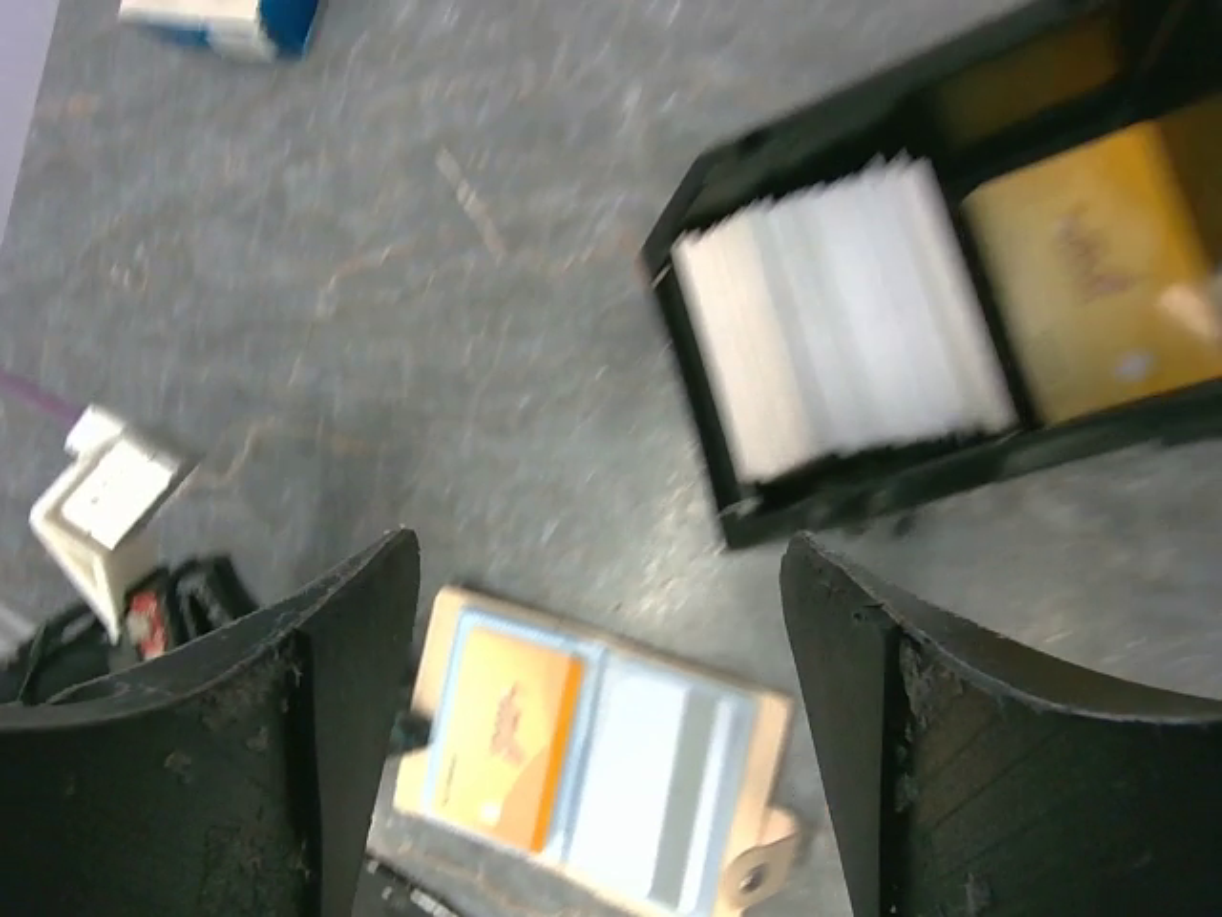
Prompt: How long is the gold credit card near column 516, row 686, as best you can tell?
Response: It's about 0.086m long.

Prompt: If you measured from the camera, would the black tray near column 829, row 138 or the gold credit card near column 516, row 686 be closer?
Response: Going with the black tray.

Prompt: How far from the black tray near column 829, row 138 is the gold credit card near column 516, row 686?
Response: roughly 0.241m

